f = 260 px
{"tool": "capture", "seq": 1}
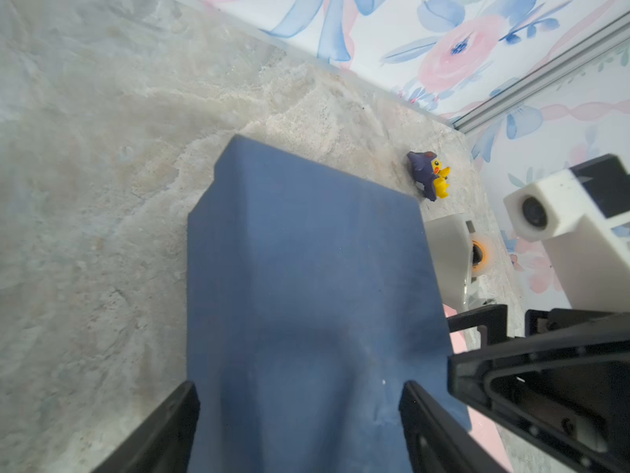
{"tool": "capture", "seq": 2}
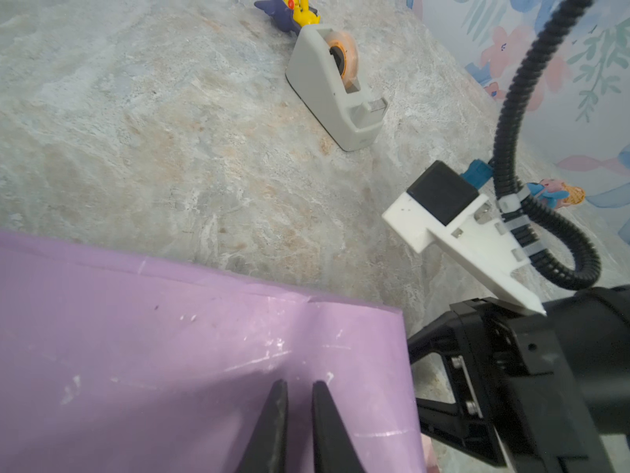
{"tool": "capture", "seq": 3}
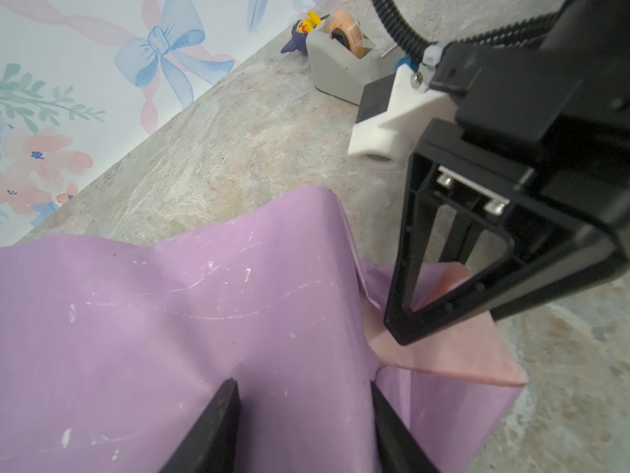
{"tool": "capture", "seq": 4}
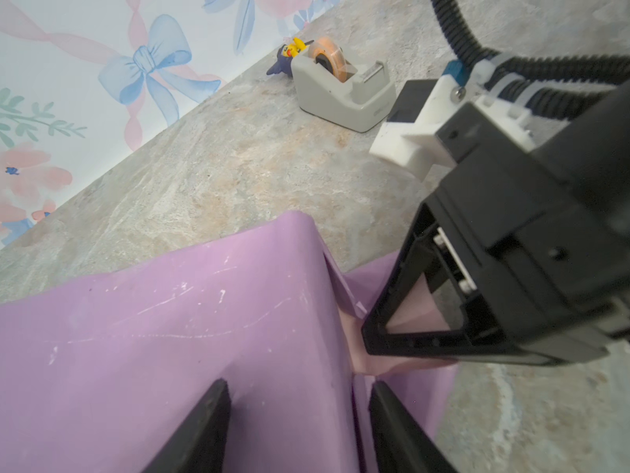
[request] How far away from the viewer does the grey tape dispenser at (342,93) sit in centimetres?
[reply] 27.1 centimetres.
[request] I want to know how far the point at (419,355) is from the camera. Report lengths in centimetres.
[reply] 11.3 centimetres.
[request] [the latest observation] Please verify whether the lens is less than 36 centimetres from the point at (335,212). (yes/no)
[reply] Yes.
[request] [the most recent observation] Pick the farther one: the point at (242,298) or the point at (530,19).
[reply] The point at (530,19).
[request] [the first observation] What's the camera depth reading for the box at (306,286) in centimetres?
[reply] 10.0 centimetres.
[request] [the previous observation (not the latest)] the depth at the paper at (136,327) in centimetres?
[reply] 10.2 centimetres.
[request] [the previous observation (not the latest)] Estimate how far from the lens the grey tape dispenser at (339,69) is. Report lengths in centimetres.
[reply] 27.6 centimetres.
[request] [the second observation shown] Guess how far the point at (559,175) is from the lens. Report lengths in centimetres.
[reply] 44.7 centimetres.
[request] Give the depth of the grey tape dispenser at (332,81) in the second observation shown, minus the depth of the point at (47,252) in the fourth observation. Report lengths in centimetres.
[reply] -6.3 centimetres.
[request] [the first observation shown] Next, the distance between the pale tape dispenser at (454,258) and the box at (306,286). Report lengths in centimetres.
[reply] 26.5 centimetres.
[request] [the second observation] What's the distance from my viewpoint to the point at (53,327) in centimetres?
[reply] 7.9 centimetres.
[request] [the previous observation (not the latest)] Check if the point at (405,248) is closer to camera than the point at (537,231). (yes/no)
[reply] No.
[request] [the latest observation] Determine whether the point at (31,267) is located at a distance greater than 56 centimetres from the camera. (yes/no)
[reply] No.
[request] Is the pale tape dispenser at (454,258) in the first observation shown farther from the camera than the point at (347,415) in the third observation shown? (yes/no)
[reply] Yes.
